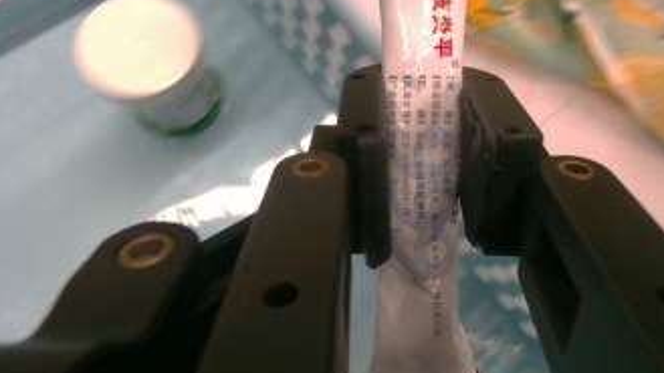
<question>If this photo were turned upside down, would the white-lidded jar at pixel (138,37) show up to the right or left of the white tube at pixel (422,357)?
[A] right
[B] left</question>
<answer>[A] right</answer>
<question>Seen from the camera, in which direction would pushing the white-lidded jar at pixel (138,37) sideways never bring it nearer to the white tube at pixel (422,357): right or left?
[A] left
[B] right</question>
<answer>[A] left</answer>
